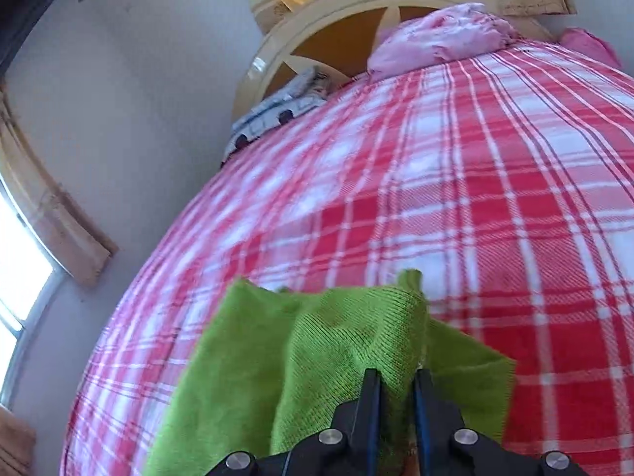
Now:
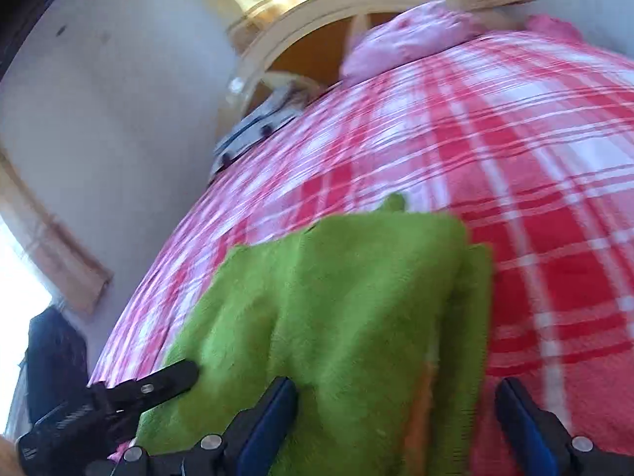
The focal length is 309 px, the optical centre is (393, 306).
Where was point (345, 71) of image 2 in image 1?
[372, 65]
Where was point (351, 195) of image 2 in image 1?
[376, 241]
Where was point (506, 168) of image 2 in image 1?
[544, 255]
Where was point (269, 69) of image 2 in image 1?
[293, 52]
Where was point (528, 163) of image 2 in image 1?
[566, 253]
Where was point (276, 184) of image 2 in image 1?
[293, 193]
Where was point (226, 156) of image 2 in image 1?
[242, 138]
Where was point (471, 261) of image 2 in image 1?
[500, 376]
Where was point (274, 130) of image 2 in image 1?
[293, 117]
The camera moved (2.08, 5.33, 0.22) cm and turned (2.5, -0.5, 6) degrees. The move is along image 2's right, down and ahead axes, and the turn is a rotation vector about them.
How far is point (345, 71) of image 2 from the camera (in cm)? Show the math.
Match in image 1: (372, 65)
Lens distortion: too large to triangulate
Depth ~ 79.3 cm
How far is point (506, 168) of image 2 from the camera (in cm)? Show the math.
Match in image 1: (544, 255)
Lens distortion: too large to triangulate
Depth ~ 17.3 cm
